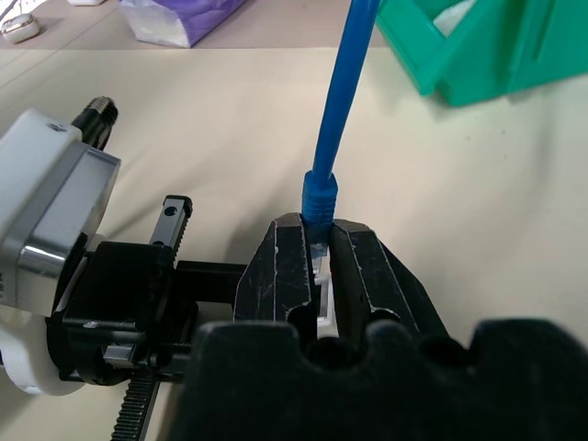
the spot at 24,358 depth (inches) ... 4.8
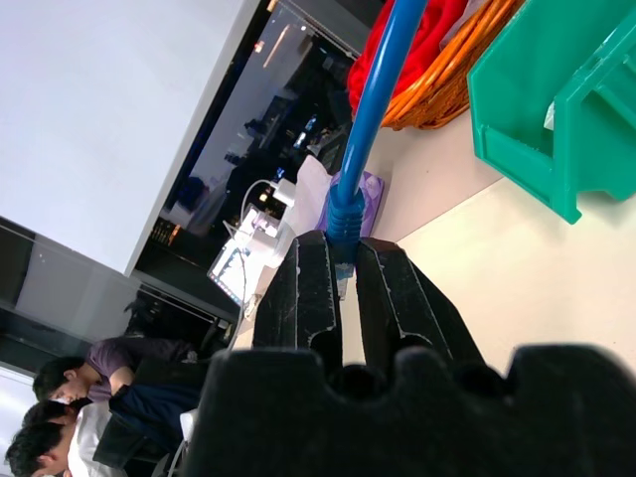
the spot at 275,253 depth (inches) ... 26.6
